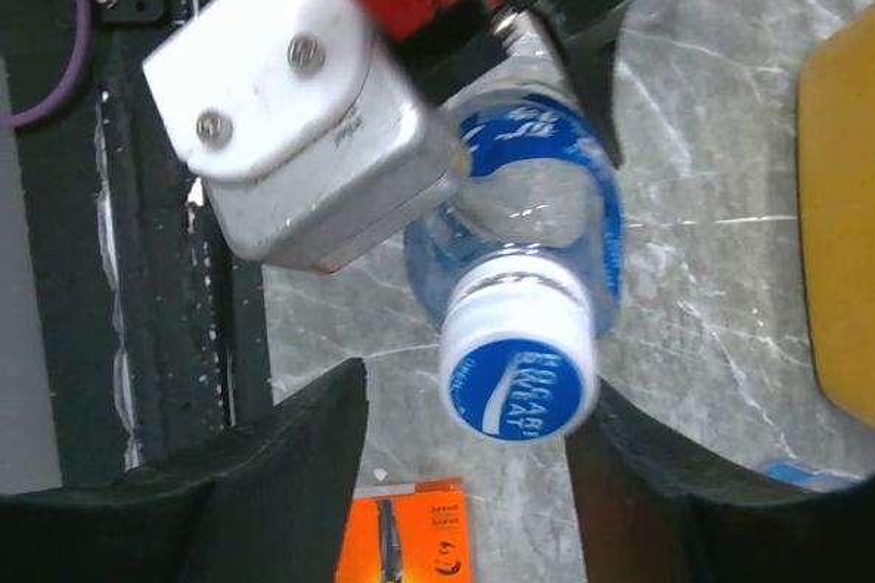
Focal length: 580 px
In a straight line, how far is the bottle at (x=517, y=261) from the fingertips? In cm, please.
4.5
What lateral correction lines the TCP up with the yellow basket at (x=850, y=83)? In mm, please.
228 to the right
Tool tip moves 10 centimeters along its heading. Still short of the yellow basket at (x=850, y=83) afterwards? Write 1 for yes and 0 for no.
1
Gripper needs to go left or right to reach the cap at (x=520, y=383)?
right
